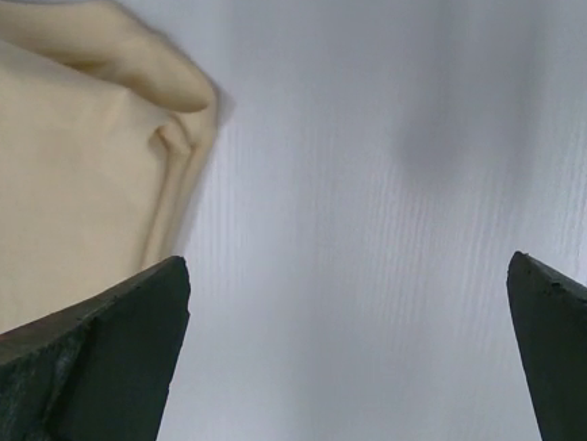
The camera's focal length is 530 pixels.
Would moving the gripper 0.37 m in its pointing direction leave it still before the cloth near (73, 122)? no
Quick one: lateral offset from the jaws to the cloth near (73, 122)? left: 0.169 m
